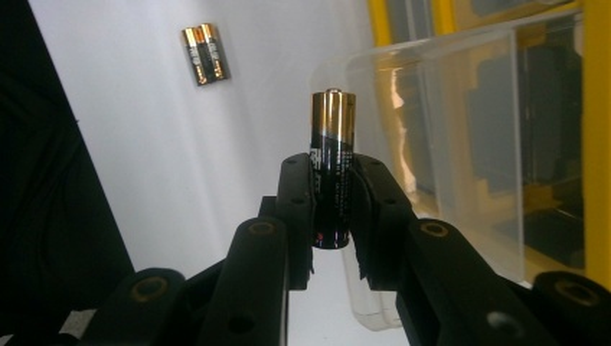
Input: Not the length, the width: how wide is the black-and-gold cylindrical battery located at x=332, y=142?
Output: 1.1 cm.
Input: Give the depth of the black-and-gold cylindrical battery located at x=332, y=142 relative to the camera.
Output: 9.8 cm.
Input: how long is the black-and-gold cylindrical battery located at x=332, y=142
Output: 5.3 cm.
